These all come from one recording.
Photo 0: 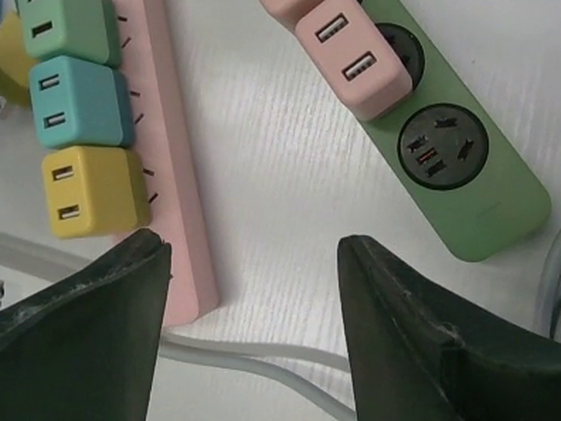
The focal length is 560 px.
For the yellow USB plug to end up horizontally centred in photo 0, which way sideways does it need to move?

right

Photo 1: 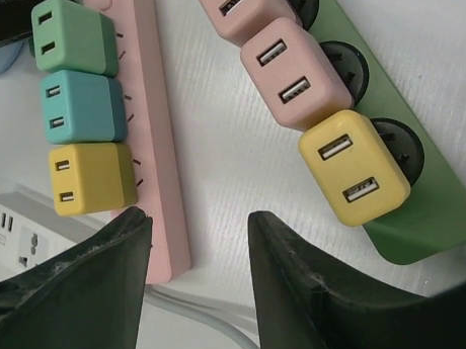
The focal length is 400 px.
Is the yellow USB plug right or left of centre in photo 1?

right

